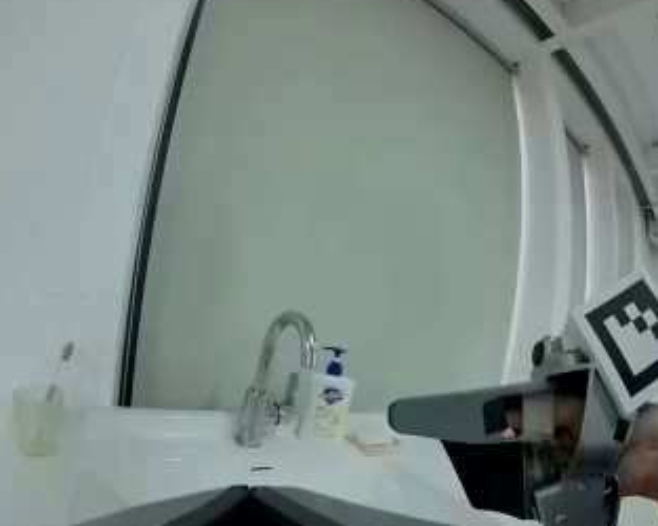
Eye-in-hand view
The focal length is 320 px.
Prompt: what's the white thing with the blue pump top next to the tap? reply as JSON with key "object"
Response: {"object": "soap dispenser bottle"}

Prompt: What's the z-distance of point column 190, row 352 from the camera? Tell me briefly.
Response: Roughly 64.9 cm from the viewpoint.

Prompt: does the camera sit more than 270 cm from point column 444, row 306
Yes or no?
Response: No

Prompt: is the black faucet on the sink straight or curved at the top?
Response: The faucet is curved at the top, but it's shiny chrome, not black.

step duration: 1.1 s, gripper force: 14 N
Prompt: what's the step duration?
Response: The step duration is 1.1 s.

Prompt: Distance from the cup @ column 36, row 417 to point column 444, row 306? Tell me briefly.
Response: It's about 118.0 cm.

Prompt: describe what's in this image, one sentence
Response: A wrist or gripper camera view of a white bathroom sink with a chrome faucet, a pump bottle and a cup holding a toothbrush, with another gripper and a hand visible on the right.

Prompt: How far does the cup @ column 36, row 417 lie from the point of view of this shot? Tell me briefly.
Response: Around 28.4 cm.

